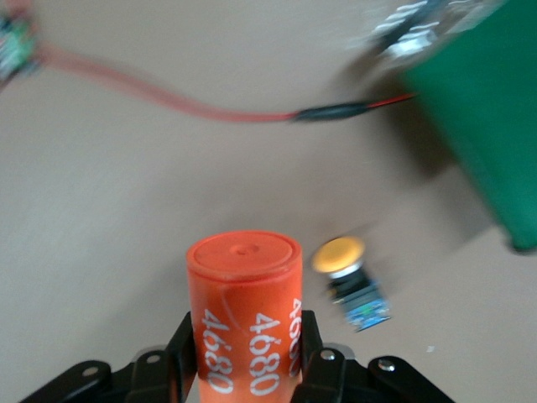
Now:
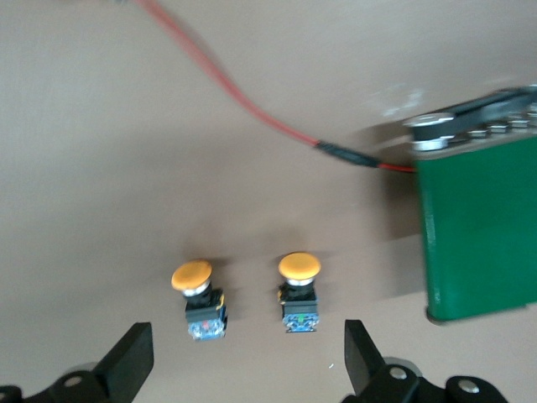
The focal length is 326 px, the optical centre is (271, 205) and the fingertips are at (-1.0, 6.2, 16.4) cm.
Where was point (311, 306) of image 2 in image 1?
[370, 293]
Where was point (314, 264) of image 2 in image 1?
[351, 245]
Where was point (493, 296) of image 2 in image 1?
out of view
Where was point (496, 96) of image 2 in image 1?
out of view
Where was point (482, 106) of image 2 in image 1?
out of view
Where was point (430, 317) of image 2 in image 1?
[520, 251]
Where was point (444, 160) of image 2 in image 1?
[445, 55]
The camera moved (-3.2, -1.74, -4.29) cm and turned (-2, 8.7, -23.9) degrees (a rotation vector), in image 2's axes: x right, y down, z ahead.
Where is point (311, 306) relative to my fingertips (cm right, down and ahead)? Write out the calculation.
Same point in image 1: (370, 293)
Lens distortion: small
With the camera's turn undone = (370, 293) rotated by (2, -8.7, 23.9) degrees = (279, 301)
Disparity in x = 279 - 311 = -32 px
Pixels from centre = 279 - 271 = 8 px
Depth = (focal length · move right - pixels from centre · move ahead) / disparity = (326 · (-3.2) - 8 · (-4.29)) / (-32) = (-1043.2 - (-34.32)) / (-32) = -1008.88 / (-32) = 31.5 cm
Right of the camera = (x - centre x) · depth / focal length = (311 - 271) · 31.5 / 326 = 3.9 cm
Down from the camera = (y - centre y) · depth / focal length = (306 - 205) · 31.5 / 326 = 9.8 cm
From the fingertips = (right, down, depth) - fingertips = (3.9, 9.8, 31.5) - (-1.0, 6.2, 16.4) = (4.9, 3.6, 15.1) cm
If I closed now, would that point be between the fingertips? no
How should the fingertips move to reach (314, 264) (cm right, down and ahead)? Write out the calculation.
Same point in image 1: (351, 245)
Lens distortion: small
With the camera's turn undone = (351, 245) rotated by (2, -8.7, 23.9) degrees = (281, 251)
Disparity in x = 281 - 314 = -33 px
Pixels from centre = 281 - 271 = 10 px
Depth = (focal length · move right - pixels from centre · move ahead) / disparity = (326 · (-3.2) - 10 · (-4.29)) / (-33) = (-1043.2 - (-42.9)) / (-33) = -1000.3 / (-33) = 30.3 cm
Right of the camera = (x - centre x) · depth / focal length = (314 - 271) · 30.3 / 326 = 4.0 cm
Down from the camera = (y - centre y) · depth / focal length = (264 - 205) · 30.3 / 326 = 5.5 cm
From the fingertips = (right, down, depth) - fingertips = (4.0, 5.5, 30.3) - (-1.0, 6.2, 16.4) = (5.0, -0.7, 13.9) cm
If I closed now, would that point be between the fingertips? no
